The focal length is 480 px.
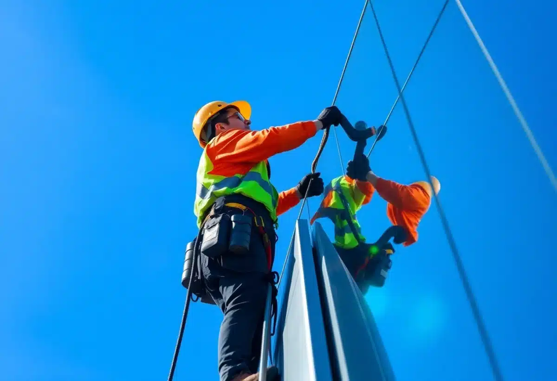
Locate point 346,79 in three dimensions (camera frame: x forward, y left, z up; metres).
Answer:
(2.76, -0.39, 0.64)

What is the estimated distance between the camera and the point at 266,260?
2.26 m

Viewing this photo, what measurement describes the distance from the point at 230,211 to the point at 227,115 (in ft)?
4.21

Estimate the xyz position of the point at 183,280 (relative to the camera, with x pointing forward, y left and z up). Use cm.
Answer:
(252, 50, -47)

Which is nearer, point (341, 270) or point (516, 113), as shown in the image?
point (516, 113)

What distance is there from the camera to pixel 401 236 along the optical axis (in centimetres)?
147

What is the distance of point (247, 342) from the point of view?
1978 mm

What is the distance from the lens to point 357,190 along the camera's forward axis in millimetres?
2047

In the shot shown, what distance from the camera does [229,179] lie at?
254 centimetres

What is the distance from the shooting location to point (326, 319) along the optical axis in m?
1.41

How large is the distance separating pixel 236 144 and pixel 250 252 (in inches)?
26.5

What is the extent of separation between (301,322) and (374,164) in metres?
0.71

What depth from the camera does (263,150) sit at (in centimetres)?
250

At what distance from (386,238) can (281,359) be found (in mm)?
680

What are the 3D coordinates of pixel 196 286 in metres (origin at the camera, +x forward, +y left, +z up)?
(2.43, 0.42, -0.49)

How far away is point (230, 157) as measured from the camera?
2.59m

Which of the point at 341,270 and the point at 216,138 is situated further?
the point at 216,138

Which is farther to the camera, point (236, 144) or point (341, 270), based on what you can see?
point (236, 144)

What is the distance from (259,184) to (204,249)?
19.5 inches

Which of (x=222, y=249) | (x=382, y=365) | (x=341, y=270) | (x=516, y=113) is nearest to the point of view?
(x=516, y=113)

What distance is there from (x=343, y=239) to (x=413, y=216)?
74 centimetres

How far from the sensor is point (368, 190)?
187 cm

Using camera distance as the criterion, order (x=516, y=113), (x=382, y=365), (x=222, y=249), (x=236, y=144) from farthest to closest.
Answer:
(x=236, y=144) → (x=222, y=249) → (x=382, y=365) → (x=516, y=113)
